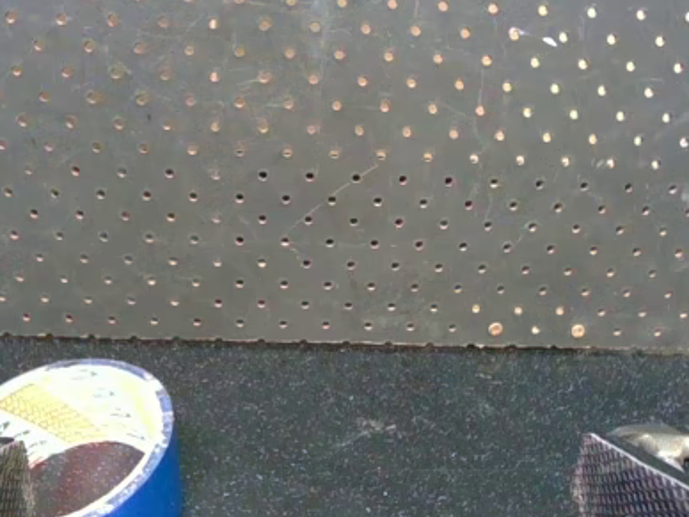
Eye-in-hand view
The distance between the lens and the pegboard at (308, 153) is 314 mm.
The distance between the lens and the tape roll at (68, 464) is 265 mm.
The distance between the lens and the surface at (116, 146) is 306 mm.
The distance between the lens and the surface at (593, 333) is 364 mm.
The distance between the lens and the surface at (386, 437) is 296 mm.
